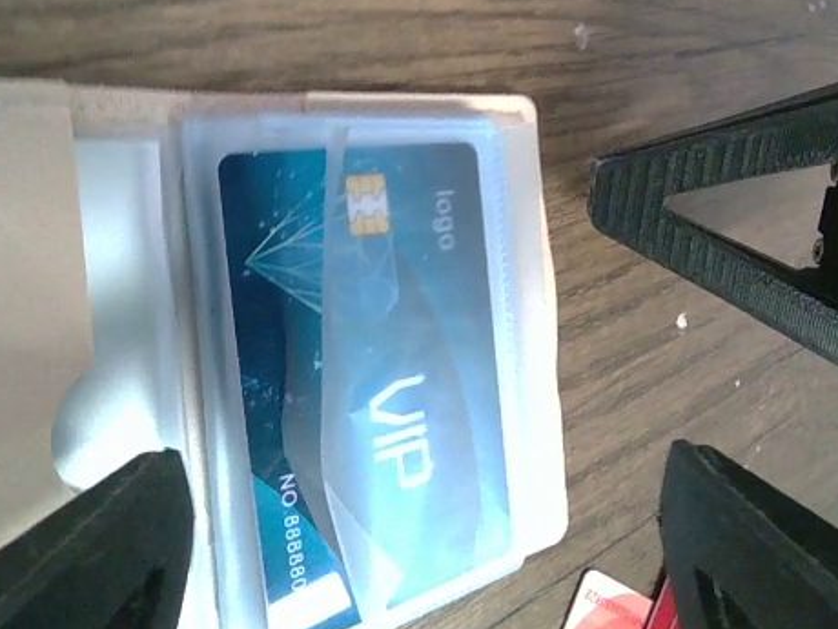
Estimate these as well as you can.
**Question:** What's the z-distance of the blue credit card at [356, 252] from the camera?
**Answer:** Its depth is about 12.9 cm.

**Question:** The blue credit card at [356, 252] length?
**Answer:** Best guess, 8.6 cm.

